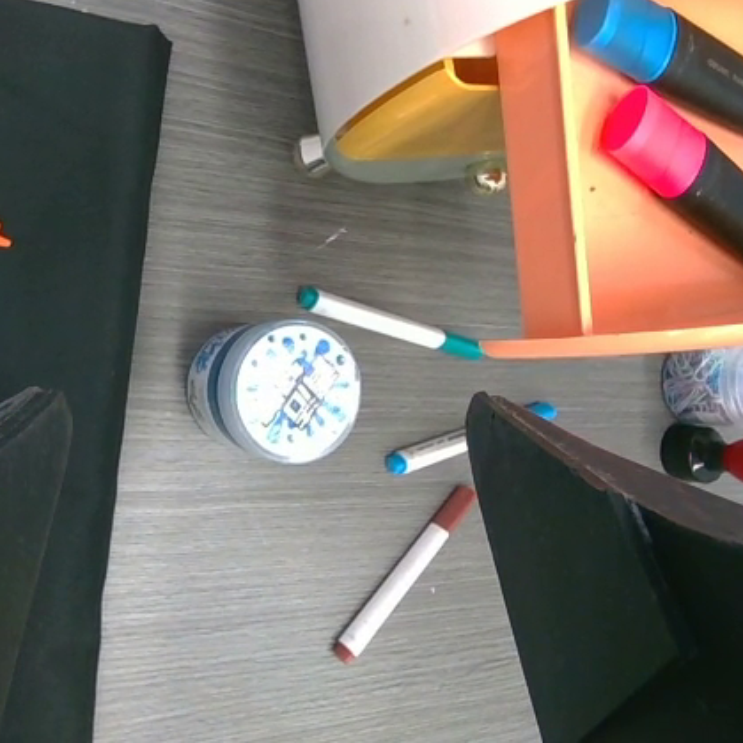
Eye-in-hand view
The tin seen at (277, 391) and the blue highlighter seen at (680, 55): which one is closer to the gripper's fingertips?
the tin

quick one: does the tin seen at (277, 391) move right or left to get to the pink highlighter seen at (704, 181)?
right

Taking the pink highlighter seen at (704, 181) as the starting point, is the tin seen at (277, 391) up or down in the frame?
down

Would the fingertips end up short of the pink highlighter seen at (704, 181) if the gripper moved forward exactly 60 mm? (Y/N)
Y

